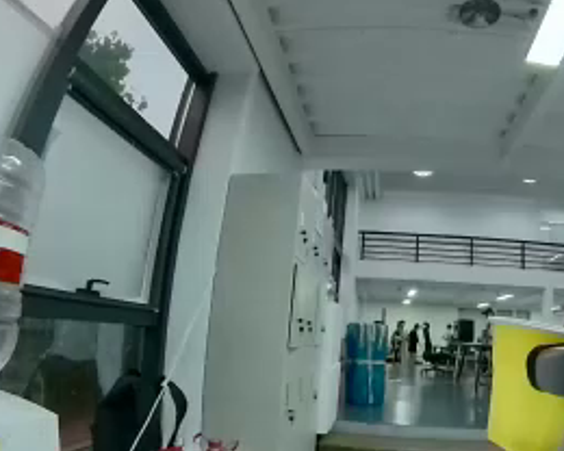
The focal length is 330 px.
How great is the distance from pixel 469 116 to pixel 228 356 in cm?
248.3

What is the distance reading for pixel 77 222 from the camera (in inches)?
48.88

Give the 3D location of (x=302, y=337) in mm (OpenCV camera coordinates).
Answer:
(92, 552, 1561)

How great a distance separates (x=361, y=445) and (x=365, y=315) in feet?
8.37

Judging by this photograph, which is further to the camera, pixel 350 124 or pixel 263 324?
pixel 350 124

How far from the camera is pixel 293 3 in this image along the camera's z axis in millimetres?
1808

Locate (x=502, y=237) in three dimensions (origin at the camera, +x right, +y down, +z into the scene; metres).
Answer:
(3.059, 0.049, 3.965)

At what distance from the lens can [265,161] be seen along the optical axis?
2.26m

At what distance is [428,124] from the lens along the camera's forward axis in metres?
2.61

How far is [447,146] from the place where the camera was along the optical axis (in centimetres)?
271.1

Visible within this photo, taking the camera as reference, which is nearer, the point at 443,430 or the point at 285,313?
the point at 285,313

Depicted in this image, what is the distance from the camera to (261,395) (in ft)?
4.33

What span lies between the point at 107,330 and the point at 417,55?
2.38m

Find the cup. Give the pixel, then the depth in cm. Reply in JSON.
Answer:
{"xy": [523, 391], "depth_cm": 12.7}

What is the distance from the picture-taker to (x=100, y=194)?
1.36 metres

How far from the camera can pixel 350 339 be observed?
300.2 cm

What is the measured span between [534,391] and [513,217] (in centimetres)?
501.0

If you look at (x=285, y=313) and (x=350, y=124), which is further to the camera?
(x=350, y=124)
